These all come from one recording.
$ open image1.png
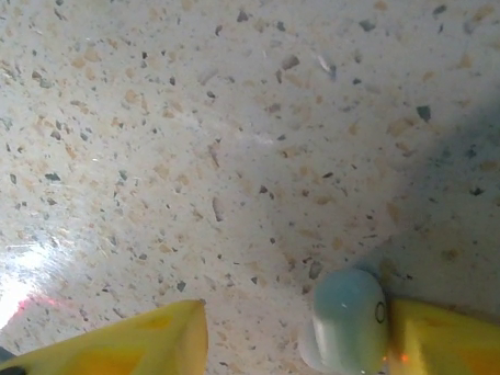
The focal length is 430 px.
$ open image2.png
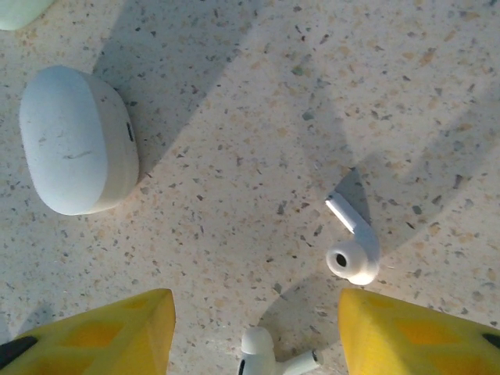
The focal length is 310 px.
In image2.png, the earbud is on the right.
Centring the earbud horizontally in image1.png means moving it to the left.
